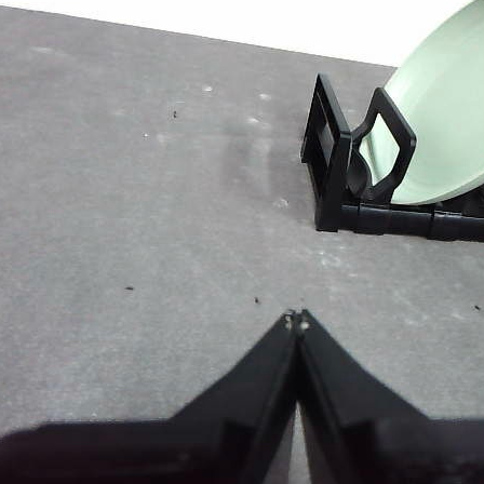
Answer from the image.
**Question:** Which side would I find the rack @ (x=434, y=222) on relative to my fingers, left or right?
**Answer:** Right.

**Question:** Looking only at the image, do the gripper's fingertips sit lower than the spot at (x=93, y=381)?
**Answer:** No.

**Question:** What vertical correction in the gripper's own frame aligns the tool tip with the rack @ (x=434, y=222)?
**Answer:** 2.2 in down.

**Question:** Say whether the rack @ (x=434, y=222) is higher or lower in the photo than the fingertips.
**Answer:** Higher.

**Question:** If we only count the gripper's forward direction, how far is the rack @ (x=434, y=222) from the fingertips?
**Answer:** 9.5 in.

